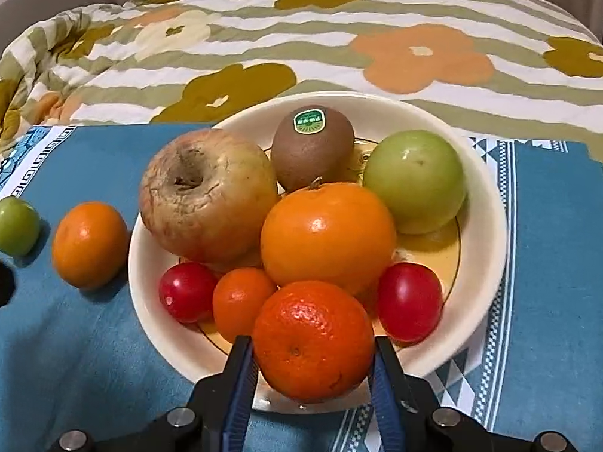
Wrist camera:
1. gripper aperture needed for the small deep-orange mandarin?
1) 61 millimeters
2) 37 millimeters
2
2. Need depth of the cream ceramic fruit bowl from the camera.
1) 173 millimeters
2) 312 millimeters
1
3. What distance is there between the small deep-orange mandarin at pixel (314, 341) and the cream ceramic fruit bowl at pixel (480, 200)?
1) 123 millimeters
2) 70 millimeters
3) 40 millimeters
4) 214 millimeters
1
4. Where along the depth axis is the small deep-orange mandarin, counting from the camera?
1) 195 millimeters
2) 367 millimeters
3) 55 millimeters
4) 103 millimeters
4
